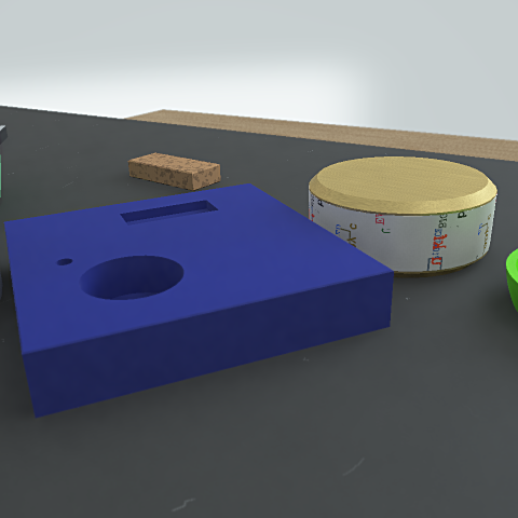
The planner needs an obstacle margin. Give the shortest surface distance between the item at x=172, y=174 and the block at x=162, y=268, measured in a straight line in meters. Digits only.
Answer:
0.075
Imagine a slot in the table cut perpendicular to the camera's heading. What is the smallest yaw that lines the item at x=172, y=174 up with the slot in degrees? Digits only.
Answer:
39
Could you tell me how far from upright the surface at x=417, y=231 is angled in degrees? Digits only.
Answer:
0
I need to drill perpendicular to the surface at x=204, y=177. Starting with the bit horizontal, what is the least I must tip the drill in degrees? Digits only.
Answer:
0
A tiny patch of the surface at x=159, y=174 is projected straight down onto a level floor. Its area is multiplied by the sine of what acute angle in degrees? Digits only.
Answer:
0
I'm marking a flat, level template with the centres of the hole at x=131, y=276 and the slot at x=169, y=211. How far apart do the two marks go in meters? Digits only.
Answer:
0.073
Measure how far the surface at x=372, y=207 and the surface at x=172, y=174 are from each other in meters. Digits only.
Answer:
0.187
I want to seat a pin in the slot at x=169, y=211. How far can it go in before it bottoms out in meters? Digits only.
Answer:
0.005
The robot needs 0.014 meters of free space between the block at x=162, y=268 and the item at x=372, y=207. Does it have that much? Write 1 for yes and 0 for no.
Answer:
0
